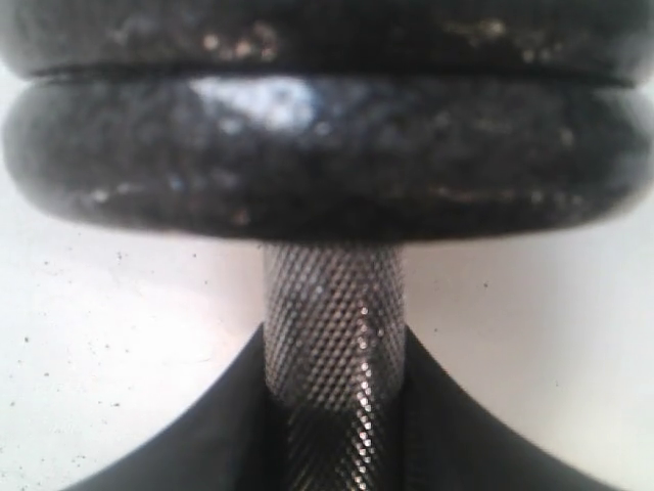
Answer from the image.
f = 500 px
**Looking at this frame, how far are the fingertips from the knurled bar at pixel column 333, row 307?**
roughly 4.7 centimetres

